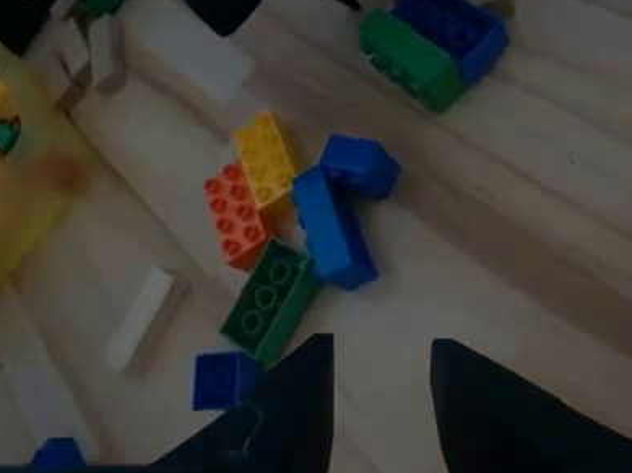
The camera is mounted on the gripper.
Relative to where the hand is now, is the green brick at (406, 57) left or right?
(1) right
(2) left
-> 1
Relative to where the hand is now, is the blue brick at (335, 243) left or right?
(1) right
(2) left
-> 2
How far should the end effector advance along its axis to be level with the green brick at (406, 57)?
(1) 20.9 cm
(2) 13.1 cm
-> 1
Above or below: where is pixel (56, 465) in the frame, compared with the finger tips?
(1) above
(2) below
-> 2
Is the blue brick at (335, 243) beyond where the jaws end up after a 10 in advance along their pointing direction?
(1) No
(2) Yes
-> 1
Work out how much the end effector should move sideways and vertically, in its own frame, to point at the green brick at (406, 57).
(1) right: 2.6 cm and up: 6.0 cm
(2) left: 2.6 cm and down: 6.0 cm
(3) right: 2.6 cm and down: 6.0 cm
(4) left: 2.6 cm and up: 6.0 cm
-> 1
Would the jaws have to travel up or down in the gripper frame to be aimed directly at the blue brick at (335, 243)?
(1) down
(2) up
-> 1
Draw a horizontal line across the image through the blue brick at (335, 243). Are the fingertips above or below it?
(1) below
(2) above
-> 1
